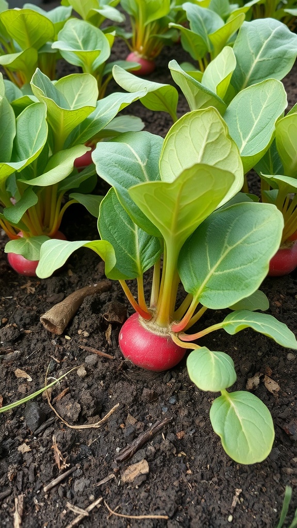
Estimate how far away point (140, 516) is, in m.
0.423
